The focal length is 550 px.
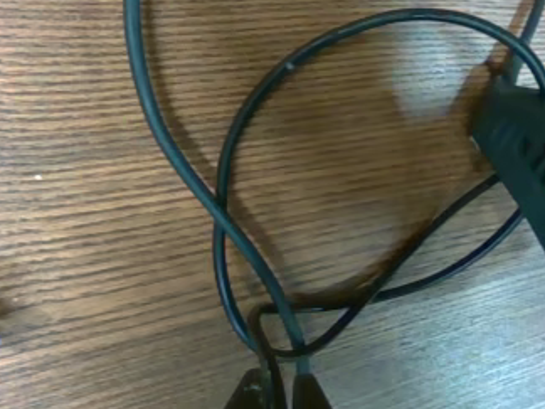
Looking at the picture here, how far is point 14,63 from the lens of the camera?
135mm

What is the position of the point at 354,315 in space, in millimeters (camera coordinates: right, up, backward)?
(28, -38, -188)

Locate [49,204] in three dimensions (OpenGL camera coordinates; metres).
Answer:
(-0.058, 0.000, -0.144)

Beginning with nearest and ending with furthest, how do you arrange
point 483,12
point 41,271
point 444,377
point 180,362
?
point 41,271, point 180,362, point 483,12, point 444,377

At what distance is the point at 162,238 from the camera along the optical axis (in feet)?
0.518

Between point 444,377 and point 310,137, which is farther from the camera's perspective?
point 444,377

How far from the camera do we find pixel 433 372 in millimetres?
211

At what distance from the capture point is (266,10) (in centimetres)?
15.7

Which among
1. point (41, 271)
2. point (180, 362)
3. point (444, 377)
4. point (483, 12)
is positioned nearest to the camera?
point (41, 271)

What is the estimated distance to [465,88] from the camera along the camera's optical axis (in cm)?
19.1

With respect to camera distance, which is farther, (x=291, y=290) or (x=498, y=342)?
(x=498, y=342)

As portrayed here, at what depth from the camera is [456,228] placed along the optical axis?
0.662 feet

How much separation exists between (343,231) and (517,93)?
0.072 meters

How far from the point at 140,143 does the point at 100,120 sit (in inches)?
0.48

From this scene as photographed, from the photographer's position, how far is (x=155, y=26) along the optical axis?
0.480 feet

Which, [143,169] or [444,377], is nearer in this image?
[143,169]

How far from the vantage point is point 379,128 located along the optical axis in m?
0.180

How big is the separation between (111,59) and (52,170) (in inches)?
1.29

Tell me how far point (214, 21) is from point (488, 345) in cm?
16.6

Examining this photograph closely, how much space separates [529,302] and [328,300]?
0.098 m

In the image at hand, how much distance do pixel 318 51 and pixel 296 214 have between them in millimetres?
51

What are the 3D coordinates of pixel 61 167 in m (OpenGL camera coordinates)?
(-0.055, 0.010, -0.144)

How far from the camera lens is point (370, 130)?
17.9cm
